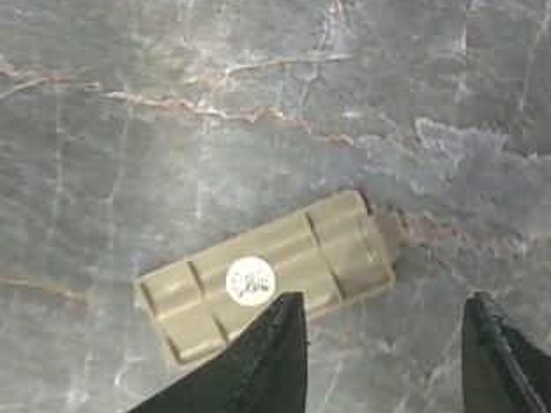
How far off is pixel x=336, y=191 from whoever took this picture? About 170 mm.
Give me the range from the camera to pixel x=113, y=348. About 186 mm.
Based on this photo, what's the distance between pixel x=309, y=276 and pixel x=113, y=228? About 46 mm.
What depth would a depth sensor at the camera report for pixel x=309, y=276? About 170 mm.
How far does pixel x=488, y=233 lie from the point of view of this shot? About 166 mm.
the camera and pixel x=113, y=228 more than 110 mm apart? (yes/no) Yes.
